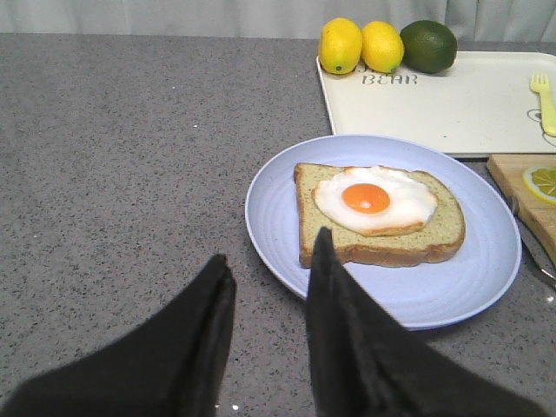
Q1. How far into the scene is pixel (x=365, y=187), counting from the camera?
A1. 0.374 meters

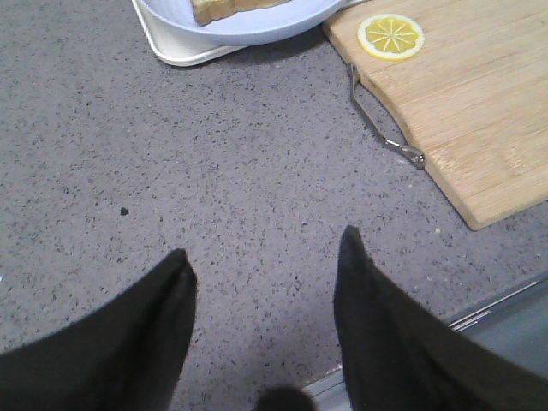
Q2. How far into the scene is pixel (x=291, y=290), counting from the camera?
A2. 0.286 meters

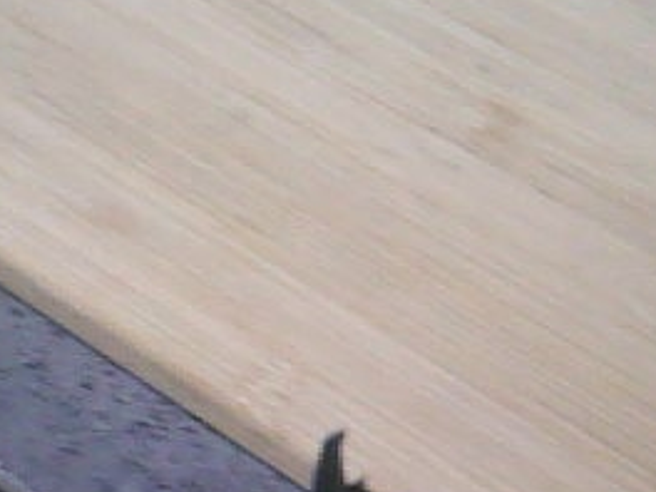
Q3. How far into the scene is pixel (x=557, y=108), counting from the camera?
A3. 0.371 meters

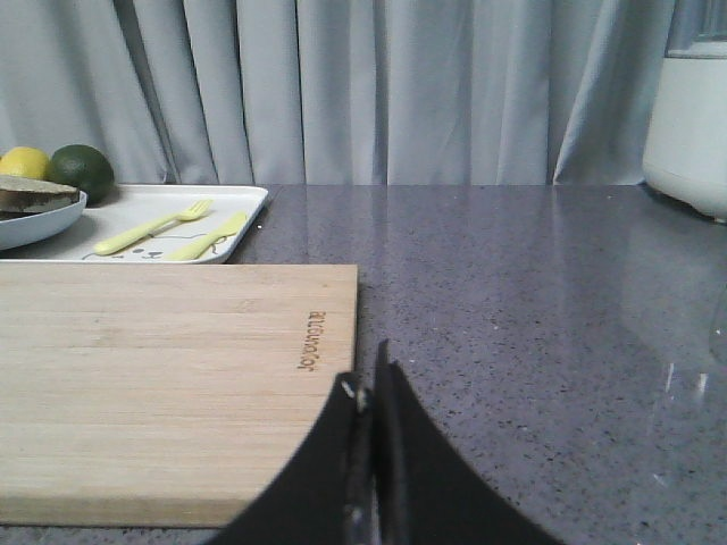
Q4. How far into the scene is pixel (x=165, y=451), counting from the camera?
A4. 0.235 meters

